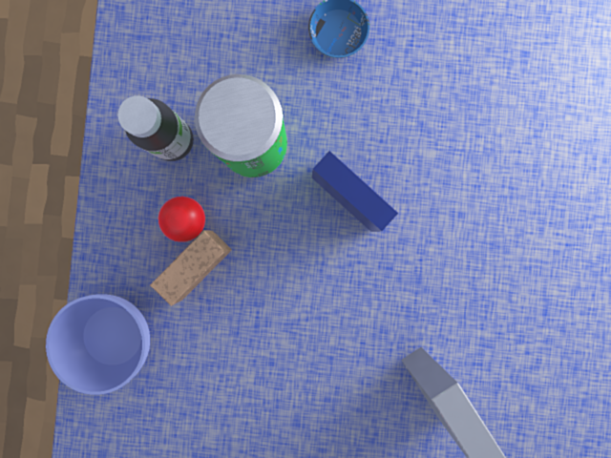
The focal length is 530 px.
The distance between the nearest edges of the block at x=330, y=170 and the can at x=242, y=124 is 33 millimeters.
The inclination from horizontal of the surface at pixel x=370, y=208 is 0°.
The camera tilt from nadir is 1°.
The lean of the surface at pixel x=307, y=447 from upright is 90°.
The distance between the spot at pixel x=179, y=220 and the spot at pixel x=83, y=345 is 159 millimeters.
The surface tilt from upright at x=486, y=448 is 90°.
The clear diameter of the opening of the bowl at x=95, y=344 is 83 millimeters.
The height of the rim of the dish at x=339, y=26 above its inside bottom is 14 millimeters.
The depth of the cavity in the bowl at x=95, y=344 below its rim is 41 millimeters.
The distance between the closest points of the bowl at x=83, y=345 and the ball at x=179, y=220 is 68 millimeters.
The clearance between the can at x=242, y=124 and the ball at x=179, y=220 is 44 millimeters.
